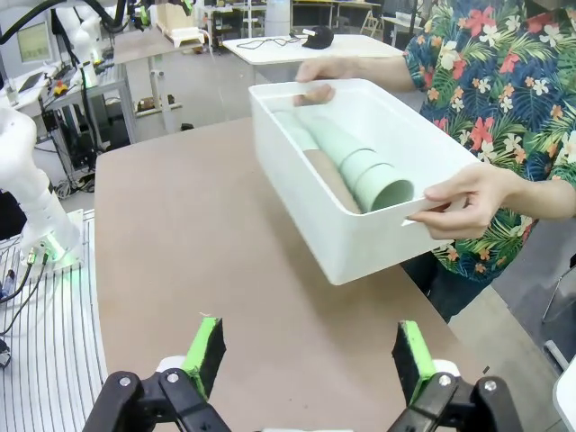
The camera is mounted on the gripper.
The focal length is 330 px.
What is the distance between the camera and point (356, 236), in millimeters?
roughly 361 mm
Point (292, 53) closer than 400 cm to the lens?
yes
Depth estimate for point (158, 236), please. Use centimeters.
roughly 68.6 cm
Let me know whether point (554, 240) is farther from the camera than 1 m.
yes
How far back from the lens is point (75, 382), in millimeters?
roughly 554 mm
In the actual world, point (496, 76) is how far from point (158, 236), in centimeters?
roughly 74.7 cm
